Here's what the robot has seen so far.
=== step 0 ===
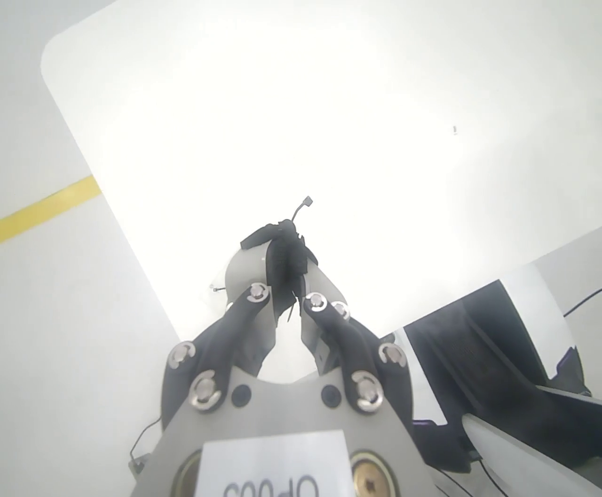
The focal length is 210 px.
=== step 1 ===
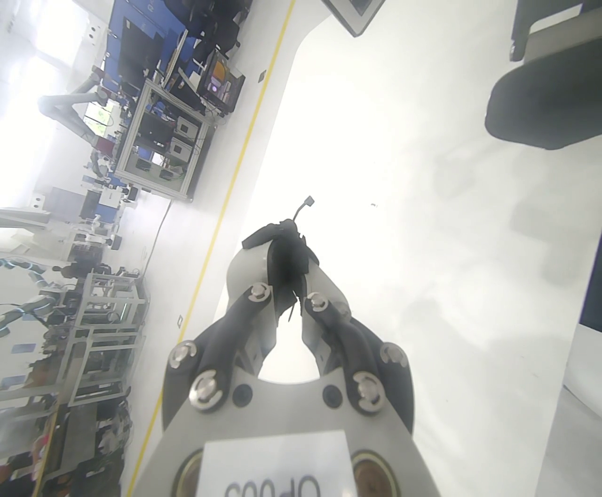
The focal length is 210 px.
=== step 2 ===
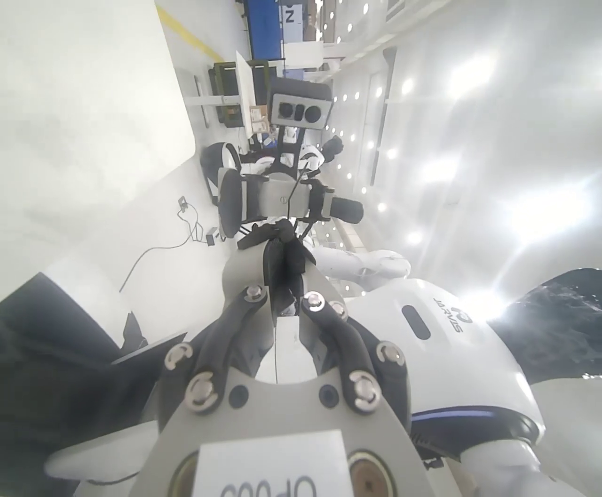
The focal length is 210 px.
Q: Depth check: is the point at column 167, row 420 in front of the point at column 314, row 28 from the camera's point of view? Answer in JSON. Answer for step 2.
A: {"estimate": true}
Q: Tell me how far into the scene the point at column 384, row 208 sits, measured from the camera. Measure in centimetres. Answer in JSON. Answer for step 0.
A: {"estimate_cm": 29.3}
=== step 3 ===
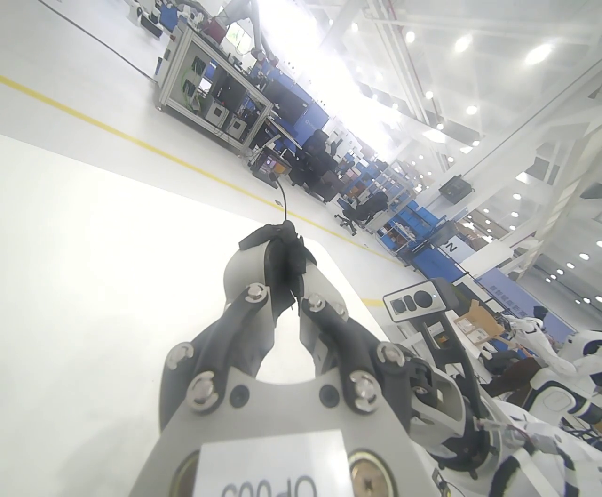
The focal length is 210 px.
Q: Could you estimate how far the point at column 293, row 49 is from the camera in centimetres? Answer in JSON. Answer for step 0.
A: {"estimate_cm": 29.2}
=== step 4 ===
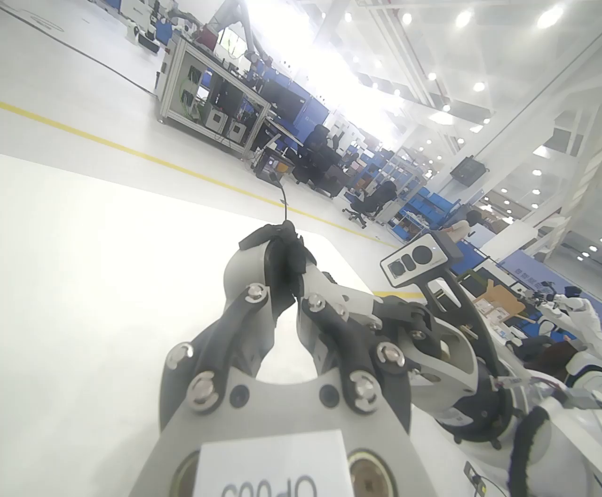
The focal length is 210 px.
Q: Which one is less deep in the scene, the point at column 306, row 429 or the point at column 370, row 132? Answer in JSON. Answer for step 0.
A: {"estimate": "point at column 306, row 429"}
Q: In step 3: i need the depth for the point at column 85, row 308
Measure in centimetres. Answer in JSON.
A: {"estimate_cm": 24.0}
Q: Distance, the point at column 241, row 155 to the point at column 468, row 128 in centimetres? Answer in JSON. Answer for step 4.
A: {"estimate_cm": 691.8}
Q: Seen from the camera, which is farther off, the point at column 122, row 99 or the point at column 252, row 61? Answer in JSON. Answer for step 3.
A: {"estimate": "point at column 252, row 61"}
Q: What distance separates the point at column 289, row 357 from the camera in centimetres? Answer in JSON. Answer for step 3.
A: {"estimate_cm": 38.0}
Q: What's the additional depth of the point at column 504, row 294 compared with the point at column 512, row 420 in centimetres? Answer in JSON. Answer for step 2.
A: {"estimate_cm": 401.2}
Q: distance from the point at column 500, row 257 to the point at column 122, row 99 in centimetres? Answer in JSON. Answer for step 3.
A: {"estimate_cm": 919.7}
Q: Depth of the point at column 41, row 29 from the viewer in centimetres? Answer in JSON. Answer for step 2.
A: {"estimate_cm": 23.0}
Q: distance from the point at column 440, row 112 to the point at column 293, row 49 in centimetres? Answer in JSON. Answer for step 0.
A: {"estimate_cm": 22.2}
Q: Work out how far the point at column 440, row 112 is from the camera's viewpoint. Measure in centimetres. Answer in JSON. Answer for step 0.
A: {"estimate_cm": 28.9}
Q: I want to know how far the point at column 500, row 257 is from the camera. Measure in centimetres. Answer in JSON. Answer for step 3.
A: {"estimate_cm": 624.8}
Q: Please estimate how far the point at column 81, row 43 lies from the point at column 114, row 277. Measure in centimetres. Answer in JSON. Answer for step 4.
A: {"estimate_cm": 510.2}
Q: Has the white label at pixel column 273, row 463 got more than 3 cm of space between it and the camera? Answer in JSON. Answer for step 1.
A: {"estimate": true}
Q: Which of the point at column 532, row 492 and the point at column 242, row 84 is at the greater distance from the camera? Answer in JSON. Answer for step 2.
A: {"estimate": "point at column 242, row 84"}
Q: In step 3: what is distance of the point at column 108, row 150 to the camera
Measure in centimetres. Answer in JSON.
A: {"estimate_cm": 153.2}
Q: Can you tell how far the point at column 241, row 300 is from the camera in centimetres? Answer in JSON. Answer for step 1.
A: {"estimate_cm": 9.3}
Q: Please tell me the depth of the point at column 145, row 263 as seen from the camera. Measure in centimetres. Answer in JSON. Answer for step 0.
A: {"estimate_cm": 30.2}
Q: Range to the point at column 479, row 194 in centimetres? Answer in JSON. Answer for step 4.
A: {"estimate_cm": 577.8}
